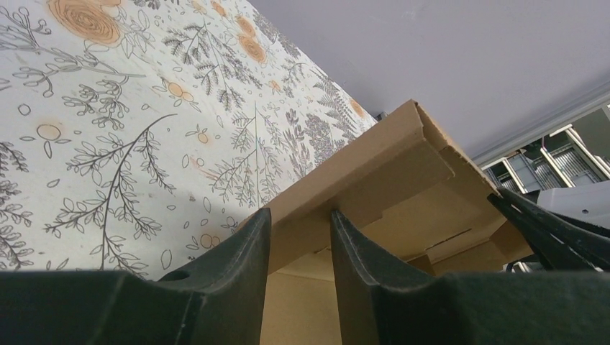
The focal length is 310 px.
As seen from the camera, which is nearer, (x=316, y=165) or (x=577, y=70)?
(x=316, y=165)

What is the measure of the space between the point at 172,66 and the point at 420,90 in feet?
1.744

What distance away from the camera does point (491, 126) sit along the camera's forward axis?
727 mm

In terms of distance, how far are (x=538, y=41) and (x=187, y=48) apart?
0.634 metres

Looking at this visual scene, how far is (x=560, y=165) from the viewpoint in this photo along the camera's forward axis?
350.1 centimetres

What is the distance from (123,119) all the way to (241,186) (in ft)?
0.282

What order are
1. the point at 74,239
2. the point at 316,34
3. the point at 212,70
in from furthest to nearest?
the point at 316,34, the point at 212,70, the point at 74,239

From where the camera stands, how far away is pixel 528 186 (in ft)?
11.831

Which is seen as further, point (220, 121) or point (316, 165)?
point (316, 165)

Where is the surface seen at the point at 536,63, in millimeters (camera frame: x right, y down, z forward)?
(457, -223, 608)

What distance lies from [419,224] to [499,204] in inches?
2.38

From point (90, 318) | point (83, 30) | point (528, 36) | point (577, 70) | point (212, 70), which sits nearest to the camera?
point (90, 318)

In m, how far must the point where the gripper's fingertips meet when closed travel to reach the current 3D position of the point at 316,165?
0.180

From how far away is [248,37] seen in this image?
0.364 m

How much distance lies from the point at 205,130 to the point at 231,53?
0.412 feet

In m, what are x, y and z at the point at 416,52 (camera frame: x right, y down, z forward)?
(0.204, -0.228, 0.570)

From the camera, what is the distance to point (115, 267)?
138 millimetres

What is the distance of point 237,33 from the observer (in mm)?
346

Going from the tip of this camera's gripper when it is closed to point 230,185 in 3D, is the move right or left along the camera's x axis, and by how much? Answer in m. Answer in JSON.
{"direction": "left", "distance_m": 0.051}

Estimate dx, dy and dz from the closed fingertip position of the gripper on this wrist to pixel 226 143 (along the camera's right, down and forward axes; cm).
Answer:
(-5.9, -4.4, 9.0)

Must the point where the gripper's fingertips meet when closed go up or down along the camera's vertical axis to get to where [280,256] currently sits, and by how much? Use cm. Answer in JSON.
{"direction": "down", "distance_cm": 2.6}

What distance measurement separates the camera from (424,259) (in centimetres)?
27.7

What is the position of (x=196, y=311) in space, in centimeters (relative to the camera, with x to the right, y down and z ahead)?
(-1.7, 2.1, 4.8)

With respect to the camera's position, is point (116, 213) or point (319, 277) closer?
point (116, 213)

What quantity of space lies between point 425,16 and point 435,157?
0.496 meters

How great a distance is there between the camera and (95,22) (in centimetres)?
20.2

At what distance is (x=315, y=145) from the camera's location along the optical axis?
13.76 inches
